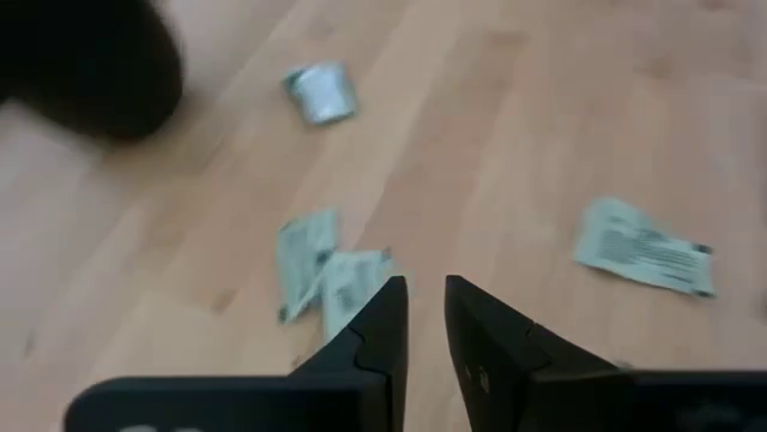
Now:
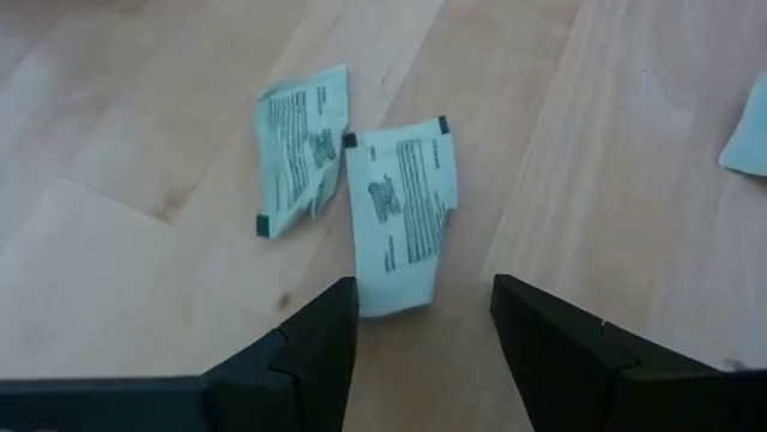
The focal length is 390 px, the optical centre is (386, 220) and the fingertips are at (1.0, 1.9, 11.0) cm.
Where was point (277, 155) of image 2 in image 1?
[291, 268]
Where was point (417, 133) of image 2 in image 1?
[368, 259]
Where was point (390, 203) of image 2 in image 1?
[349, 301]
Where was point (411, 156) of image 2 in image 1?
[364, 272]
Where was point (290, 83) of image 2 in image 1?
[298, 221]
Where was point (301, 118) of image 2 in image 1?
[304, 244]
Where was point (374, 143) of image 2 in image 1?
[341, 263]
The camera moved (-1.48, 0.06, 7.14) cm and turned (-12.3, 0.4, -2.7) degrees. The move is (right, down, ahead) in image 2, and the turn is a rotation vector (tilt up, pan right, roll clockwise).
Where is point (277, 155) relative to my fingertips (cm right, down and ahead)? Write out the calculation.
Match in image 1: (291, 268)
Lens distortion: small
With the camera's turn undone = (291, 268) rotated by (12.3, -0.4, 2.7) degrees = (288, 179)
Disparity in y = 179 - 155 = 24 px
Pixels from centre = 179 - 220 = -41 px
Depth = (focal length · move down - pixels from centre · move ahead) / disparity = (390 · 0.06 - (-41) · 7.14) / 24 = (23.4 - (-292.74)) / 24 = 316.14 / 24 = 13.2 cm
Right of the camera = (x - centre x) · depth / focal length = (277 - 386) · 13.2 / 390 = -3.7 cm
Down from the camera = (y - centre y) · depth / focal length = (155 - 220) · 13.2 / 390 = -2.2 cm
Offset = (right, down, depth) - fingertips = (-3.7, -2.2, 13.2) - (1.0, 1.9, 11.0) = (-4.7, -4.1, 2.2) cm
Would the fingertips close on that exact spot? no
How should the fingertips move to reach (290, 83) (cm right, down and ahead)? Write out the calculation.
Match in image 1: (298, 221)
Lens distortion: small
With the camera's turn undone = (298, 221) rotated by (12.3, -0.4, 2.7) degrees = (295, 132)
Disparity in y = 132 - 83 = 49 px
Pixels from centre = 132 - 220 = -88 px
Depth = (focal length · move down - pixels from centre · move ahead) / disparity = (390 · 0.06 - (-88) · 7.14) / 49 = (23.4 - (-628.32)) / 49 = 651.72 / 49 = 13.3 cm
Right of the camera = (x - centre x) · depth / focal length = (290 - 386) · 13.3 / 390 = -3.3 cm
Down from the camera = (y - centre y) · depth / focal length = (83 - 220) · 13.3 / 390 = -4.7 cm
Offset = (right, down, depth) - fingertips = (-3.3, -4.7, 13.3) - (1.0, 1.9, 11.0) = (-4.3, -6.6, 2.3) cm
Would the fingertips close on that exact spot? no
